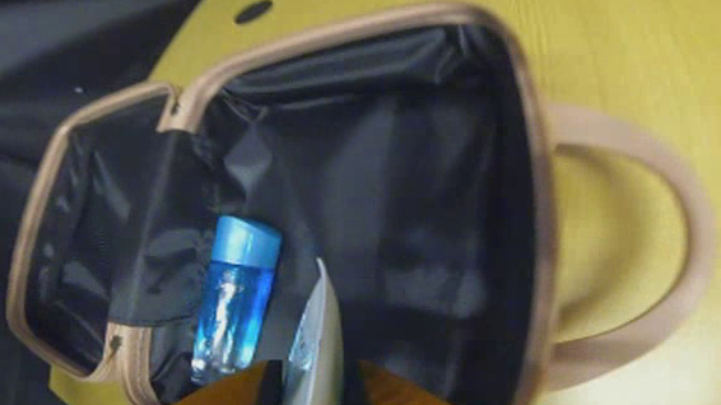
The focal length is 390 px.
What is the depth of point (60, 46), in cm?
34.4
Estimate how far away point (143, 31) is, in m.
0.39
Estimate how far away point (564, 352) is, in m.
0.15
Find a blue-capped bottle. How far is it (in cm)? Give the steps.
Pixel: (243, 241)
Opposite edges: (203, 297), (266, 310)
Size in the image = √((266 − 203)² + (310 − 297)²) = 64 px
Actual size ≈ 4.1 cm
Distance from the camera = focal length × actual size ÷ size in the image = 390 × 4.1 ÷ 64 = 25.0 cm
